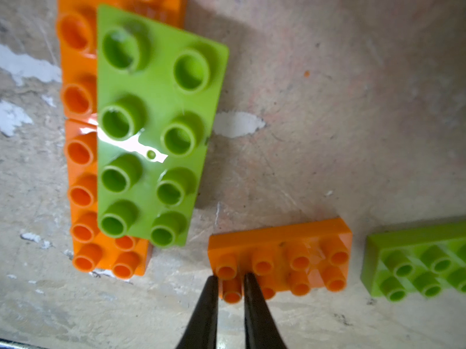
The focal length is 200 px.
<question>Report the point-to-point distance between the lime green brick @ 161,67 and the orange brick @ 295,257. (in cm) Roughly is fine.</question>
<answer>8</answer>
<question>Could you figure out which of the lime green brick @ 161,67 and the orange brick @ 295,257 is farther away?</question>
<answer>orange brick</answer>
<question>Could you tell me how long the lime green brick @ 161,67 is in the real world, in cm? Roughly is fine.</question>
<answer>6</answer>
